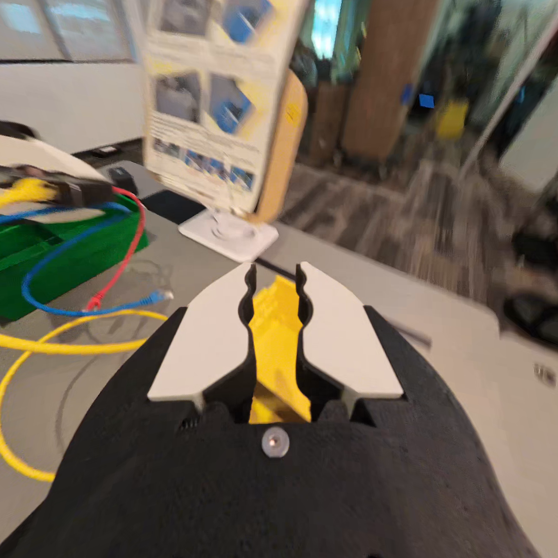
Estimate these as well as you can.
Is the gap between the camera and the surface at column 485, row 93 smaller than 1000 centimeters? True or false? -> true
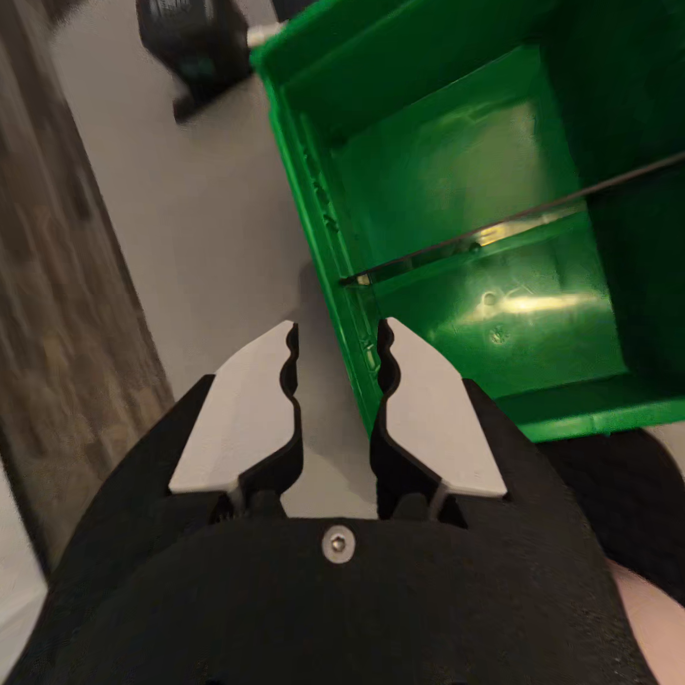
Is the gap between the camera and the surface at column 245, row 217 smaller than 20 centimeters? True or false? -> false
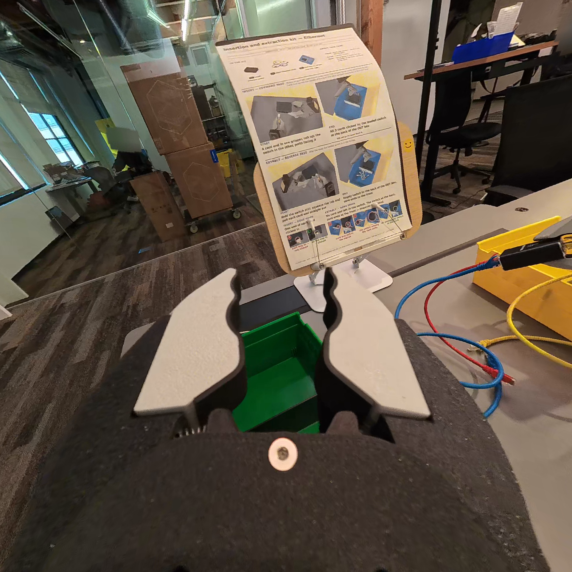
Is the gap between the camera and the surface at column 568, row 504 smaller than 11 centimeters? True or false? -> false
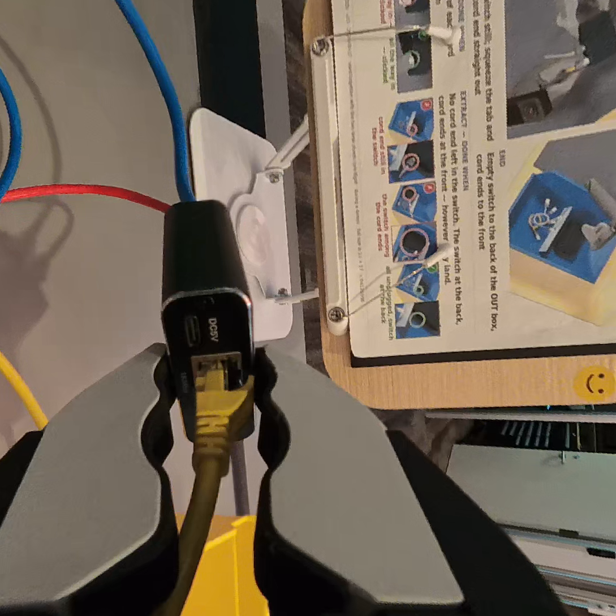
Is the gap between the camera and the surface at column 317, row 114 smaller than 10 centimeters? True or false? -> false
